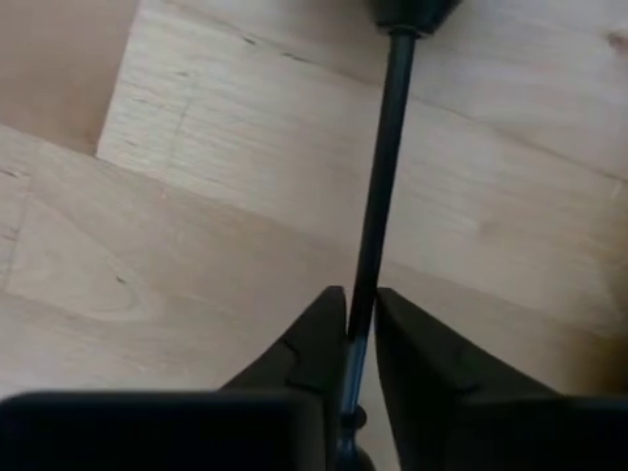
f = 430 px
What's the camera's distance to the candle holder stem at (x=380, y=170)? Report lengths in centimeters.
9.7

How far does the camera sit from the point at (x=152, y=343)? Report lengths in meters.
0.131

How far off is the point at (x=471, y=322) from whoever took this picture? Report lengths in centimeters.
12.9

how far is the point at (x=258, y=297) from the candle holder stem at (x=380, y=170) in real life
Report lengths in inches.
2.2

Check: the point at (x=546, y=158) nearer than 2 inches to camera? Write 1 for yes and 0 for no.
0

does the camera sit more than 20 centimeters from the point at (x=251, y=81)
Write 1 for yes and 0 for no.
0

